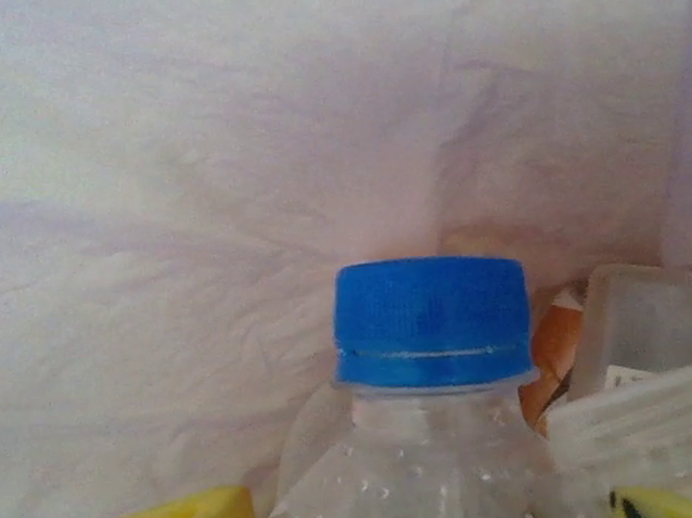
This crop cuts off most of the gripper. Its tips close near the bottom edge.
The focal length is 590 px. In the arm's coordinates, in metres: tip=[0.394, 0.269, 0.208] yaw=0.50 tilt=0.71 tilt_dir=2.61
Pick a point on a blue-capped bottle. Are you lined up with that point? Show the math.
Blue-capped bottle: at (430, 384)
Where the gripper would land, going straight down: (429, 517)
Offset right in the picture ≈ 0.004 m
Offset up in the picture ≈ 0.020 m
Picture right, in the arm's axes = (cos(yaw), sin(yaw)) = (cos(0.50), sin(0.50)) = (0.878, 0.479)
Picture up, in the arm's axes = (-sin(yaw), cos(yaw)) = (-0.479, 0.878)
Move = offset right × picture right + offset up × picture up = 0.004 × (0.878, 0.479) + 0.020 × (-0.479, 0.878) = (-0.006, 0.019) m
New position = tip + move = (0.394, 0.269) + (-0.006, 0.019) = (0.388, 0.288) m
Distance to move = √((-0.006)² + 0.019²) = 0.01992 m
Lined up (within 0.02 m)? 0.01992 < 0.02, so yes
